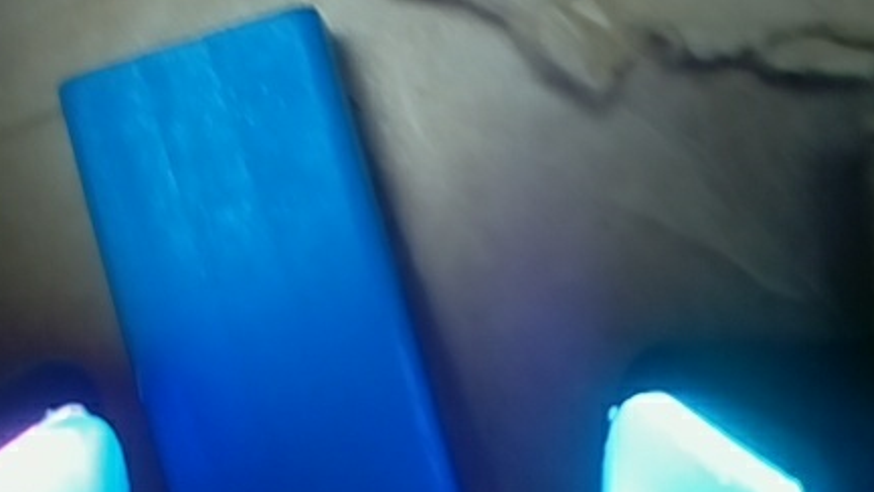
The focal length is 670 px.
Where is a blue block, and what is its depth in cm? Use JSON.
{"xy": [241, 235], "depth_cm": 7.4}
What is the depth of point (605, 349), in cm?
8.5
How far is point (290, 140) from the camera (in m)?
0.073
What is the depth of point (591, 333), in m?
0.085
